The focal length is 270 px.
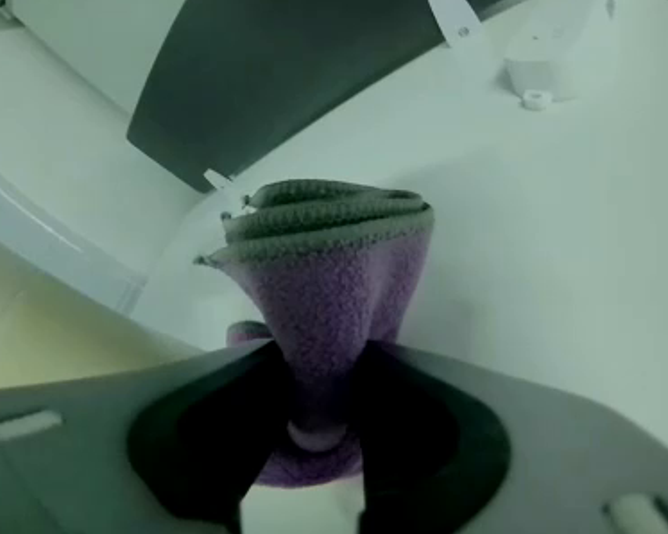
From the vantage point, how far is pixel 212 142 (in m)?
0.455

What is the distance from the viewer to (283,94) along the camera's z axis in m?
0.339

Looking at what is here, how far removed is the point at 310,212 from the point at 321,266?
1.8 centimetres

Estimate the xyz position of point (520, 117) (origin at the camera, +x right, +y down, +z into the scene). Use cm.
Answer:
(12.1, -9.0, 13.7)

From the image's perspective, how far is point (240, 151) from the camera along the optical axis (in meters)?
0.470

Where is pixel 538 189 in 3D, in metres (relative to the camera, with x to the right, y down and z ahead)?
(0.106, -0.036, 0.117)

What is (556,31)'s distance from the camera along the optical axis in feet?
0.325

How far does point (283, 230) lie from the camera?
89 millimetres

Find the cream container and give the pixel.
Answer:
[0,309]

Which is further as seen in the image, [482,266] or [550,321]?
[482,266]

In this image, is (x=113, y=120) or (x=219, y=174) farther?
(x=113, y=120)

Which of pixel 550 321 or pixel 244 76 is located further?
pixel 244 76

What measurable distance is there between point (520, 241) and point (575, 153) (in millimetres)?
58

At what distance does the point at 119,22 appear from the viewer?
1.207 ft

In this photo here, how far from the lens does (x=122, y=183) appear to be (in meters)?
0.686

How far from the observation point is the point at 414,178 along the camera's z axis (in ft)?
0.603

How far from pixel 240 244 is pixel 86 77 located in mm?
1009

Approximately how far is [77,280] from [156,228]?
0.289m
